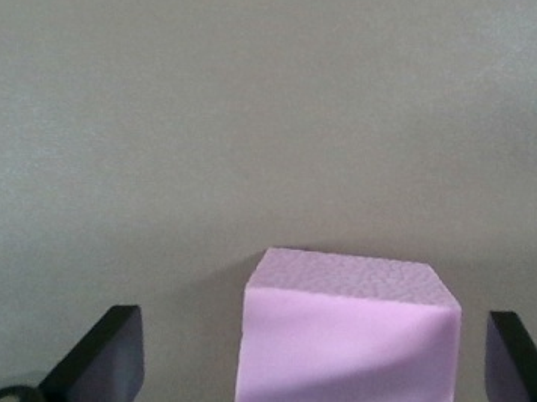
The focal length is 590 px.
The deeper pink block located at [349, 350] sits 0.6in from the gripper's fingertips.
